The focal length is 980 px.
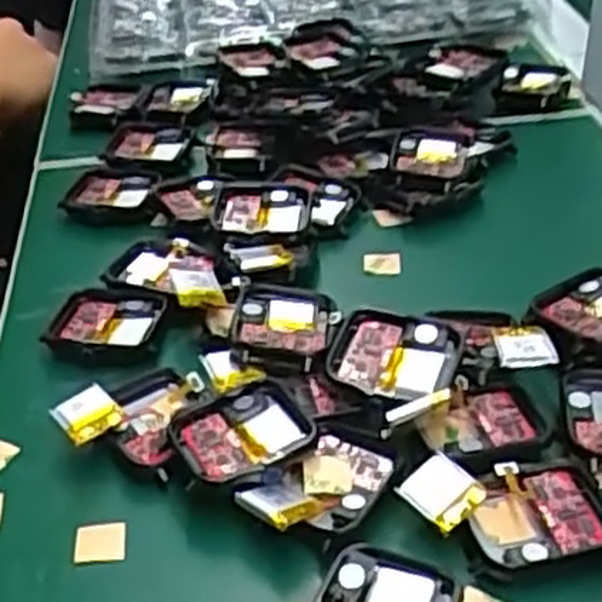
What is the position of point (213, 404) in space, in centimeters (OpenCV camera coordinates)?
(-2.9, 3.4, 32.2)

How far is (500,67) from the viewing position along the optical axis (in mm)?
537

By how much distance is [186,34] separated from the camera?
2.096 ft

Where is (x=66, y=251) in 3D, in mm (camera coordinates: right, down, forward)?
(-109, -23, 452)

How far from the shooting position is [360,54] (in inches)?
21.22

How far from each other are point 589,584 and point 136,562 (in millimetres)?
135

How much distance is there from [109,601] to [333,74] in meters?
0.324

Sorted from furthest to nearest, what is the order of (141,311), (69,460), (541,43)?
(541,43) → (141,311) → (69,460)

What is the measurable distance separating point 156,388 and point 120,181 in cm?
16.3

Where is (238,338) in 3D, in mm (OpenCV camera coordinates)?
(-22, 13, 346)

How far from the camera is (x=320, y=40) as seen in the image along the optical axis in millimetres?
542

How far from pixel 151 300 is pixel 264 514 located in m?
0.132

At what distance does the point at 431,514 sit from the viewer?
28.7cm

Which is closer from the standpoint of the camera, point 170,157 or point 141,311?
point 141,311

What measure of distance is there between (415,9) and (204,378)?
37.8 cm

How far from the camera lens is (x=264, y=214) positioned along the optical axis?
428mm

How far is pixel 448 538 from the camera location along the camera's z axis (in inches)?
11.18

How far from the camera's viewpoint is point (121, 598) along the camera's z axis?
28.6 cm

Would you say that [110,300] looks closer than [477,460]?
No

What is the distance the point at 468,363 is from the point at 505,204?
156mm

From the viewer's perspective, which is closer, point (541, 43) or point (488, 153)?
point (488, 153)

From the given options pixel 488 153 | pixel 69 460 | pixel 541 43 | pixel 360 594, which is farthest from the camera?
pixel 541 43

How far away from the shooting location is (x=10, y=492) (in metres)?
0.321
